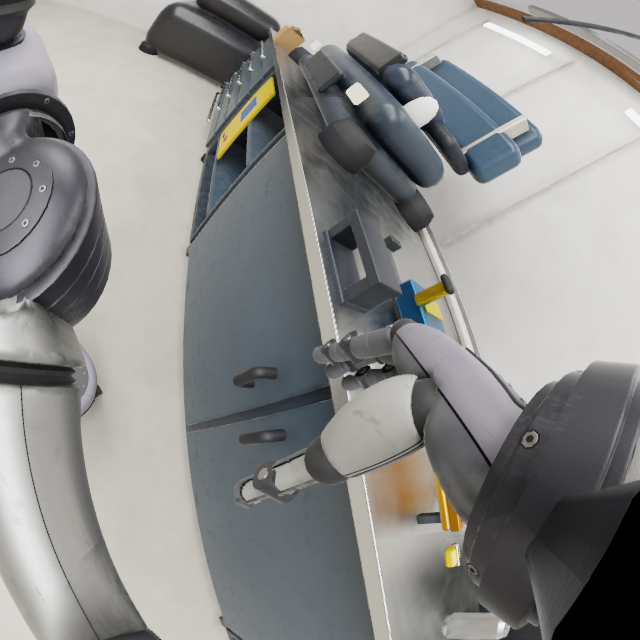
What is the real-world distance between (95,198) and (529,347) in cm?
180.7

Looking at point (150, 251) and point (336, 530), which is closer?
point (336, 530)

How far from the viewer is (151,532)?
2.244ft

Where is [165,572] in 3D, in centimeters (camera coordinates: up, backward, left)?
(-91.8, -62.7, 56.2)

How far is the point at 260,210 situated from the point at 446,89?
4.086ft

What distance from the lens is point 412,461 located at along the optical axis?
16.03 inches

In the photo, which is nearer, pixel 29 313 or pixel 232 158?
pixel 29 313

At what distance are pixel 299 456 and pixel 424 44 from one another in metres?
4.275

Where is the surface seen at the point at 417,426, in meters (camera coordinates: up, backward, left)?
(-0.030, -0.073, -0.027)

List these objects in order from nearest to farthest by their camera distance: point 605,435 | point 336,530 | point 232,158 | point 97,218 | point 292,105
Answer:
1. point 605,435
2. point 97,218
3. point 336,530
4. point 292,105
5. point 232,158

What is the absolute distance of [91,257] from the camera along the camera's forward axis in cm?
11.2

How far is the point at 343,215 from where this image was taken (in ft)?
1.914

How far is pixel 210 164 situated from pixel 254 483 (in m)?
1.870

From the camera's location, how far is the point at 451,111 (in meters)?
1.005

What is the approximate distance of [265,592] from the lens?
0.466m

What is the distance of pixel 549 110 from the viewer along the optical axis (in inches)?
48.75

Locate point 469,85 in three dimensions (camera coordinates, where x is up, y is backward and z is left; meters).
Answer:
(1.276, -1.015, -0.813)

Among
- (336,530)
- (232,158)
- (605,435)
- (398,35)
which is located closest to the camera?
(605,435)

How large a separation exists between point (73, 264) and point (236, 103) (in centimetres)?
187.6

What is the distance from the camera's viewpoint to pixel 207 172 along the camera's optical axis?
146.0 cm

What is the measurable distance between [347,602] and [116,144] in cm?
213.4

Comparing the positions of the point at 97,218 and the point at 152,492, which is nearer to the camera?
the point at 97,218

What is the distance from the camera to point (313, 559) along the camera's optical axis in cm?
40.5
